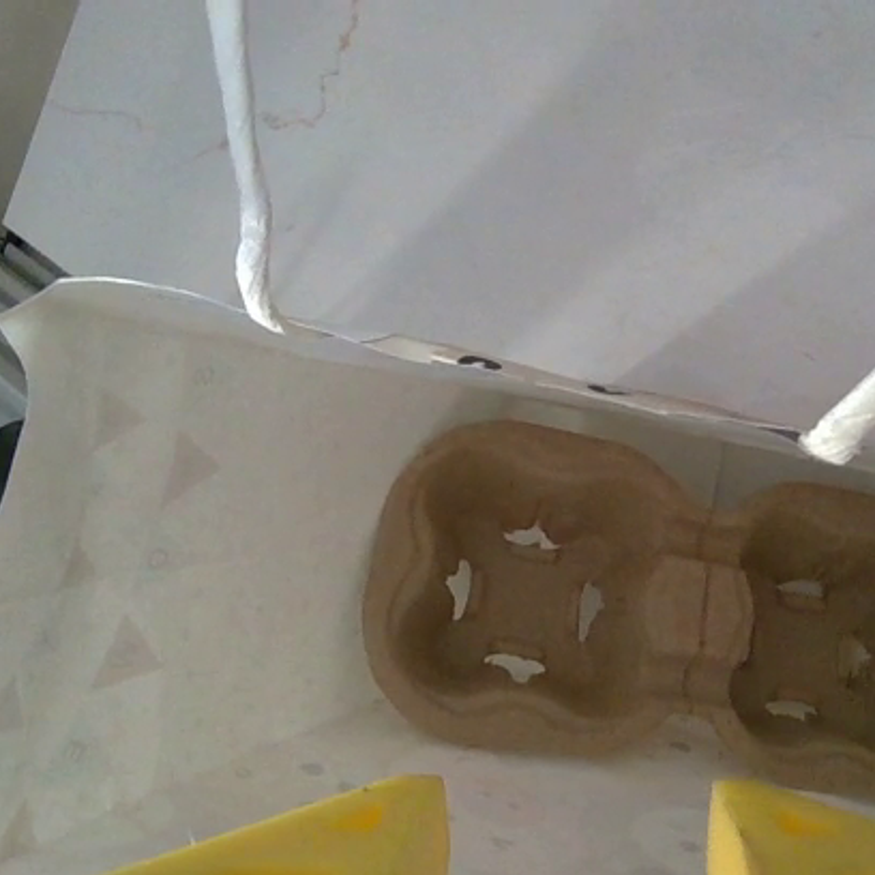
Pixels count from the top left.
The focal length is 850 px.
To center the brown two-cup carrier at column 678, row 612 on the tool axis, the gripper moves 3.5 centimeters right and 8.5 centimeters down.
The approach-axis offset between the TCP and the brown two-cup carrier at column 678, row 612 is 17.1 centimeters.
